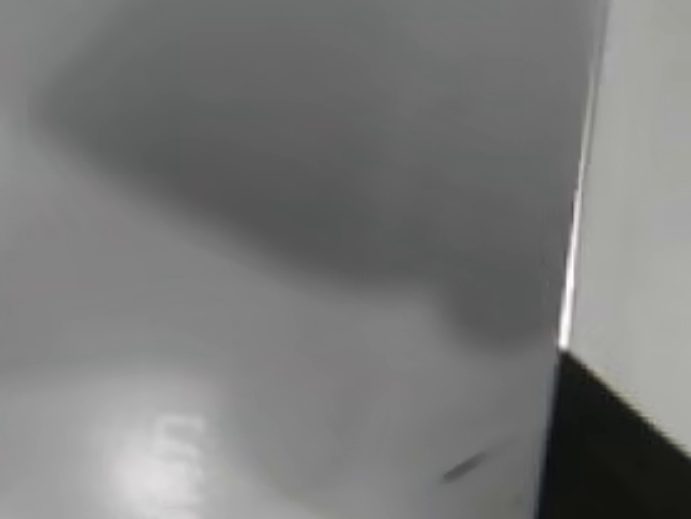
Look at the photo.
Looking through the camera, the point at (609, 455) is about 9.7 cm away.
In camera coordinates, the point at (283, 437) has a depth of 10.3 cm.
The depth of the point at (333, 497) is 10.5 cm.
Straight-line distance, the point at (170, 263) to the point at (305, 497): 2.3 cm.
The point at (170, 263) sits 9.8 cm from the camera.
